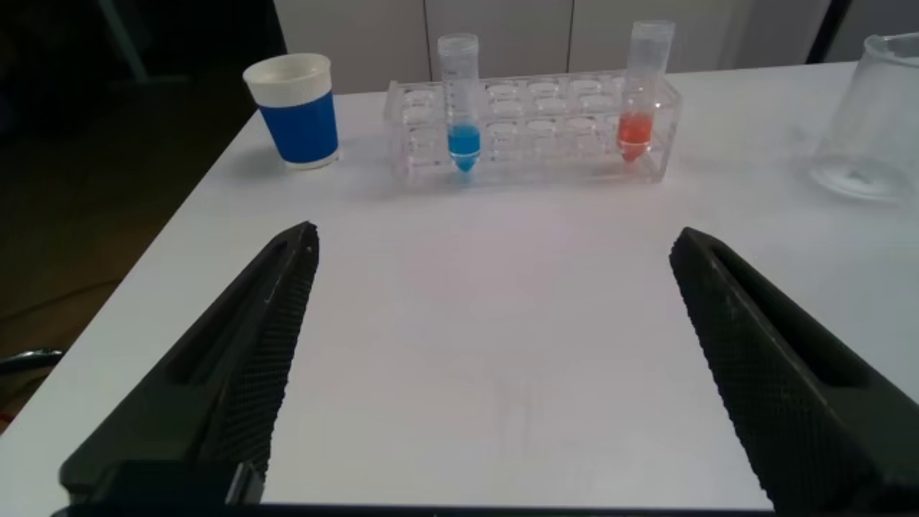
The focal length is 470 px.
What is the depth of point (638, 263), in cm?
33.2
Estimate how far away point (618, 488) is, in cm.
21.7
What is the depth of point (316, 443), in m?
0.246
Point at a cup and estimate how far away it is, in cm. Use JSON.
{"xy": [305, 112], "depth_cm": 42.0}
